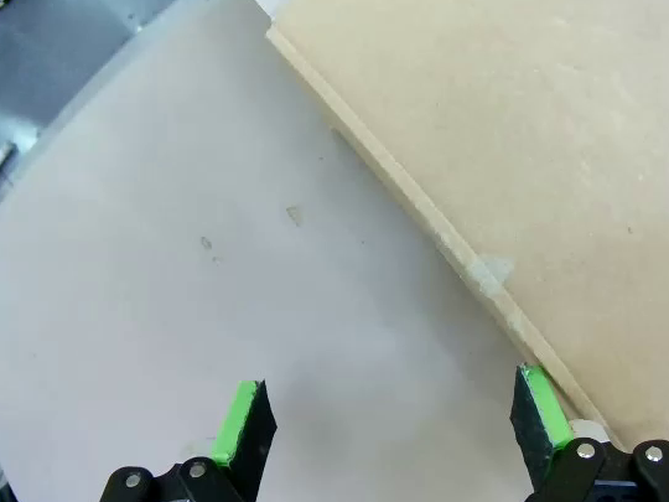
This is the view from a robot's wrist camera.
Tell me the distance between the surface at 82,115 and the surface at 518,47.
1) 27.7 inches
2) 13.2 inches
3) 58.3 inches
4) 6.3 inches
2) 13.2 inches
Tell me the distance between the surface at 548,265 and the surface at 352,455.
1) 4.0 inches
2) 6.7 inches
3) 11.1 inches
2) 6.7 inches
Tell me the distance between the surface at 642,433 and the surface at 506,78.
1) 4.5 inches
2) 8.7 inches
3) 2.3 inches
1) 4.5 inches
